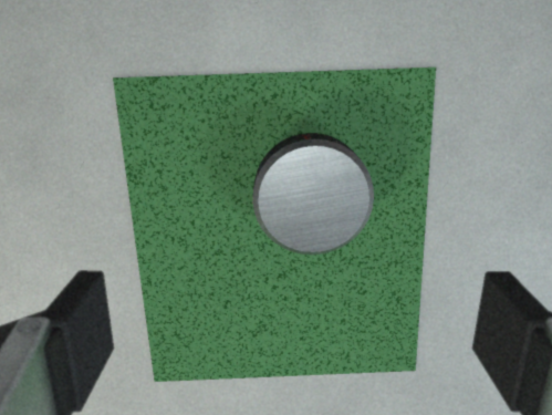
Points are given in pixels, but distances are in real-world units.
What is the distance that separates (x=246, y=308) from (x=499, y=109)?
25.0 cm

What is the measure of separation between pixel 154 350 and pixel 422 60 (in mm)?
316

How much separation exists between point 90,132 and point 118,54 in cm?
6.0

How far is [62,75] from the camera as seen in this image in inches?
12.57

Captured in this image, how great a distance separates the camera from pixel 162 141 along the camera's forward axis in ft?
1.094

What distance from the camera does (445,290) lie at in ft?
1.241

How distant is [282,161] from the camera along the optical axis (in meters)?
0.304

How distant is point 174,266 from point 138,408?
14.7cm

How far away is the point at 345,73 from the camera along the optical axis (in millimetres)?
320

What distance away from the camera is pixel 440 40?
1.033 feet

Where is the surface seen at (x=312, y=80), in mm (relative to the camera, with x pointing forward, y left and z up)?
(321, -26, 91)

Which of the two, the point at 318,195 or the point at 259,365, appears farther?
the point at 259,365

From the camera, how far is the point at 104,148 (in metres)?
0.336

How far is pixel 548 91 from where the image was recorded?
0.327 metres

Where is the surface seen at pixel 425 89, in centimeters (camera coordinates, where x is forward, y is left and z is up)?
(32.4, -10.8, 8.6)

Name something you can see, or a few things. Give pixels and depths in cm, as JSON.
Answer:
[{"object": "can", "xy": [312, 194], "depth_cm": 31.2}]
